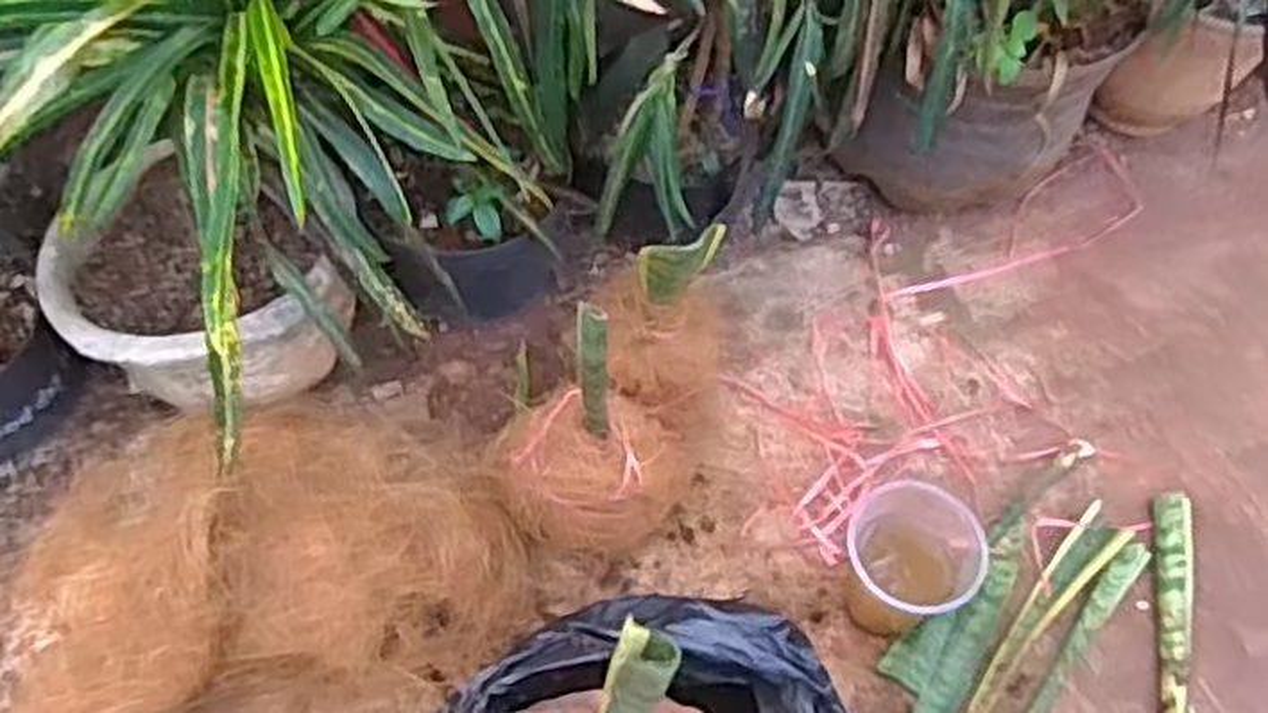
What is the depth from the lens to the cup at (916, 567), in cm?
75.9
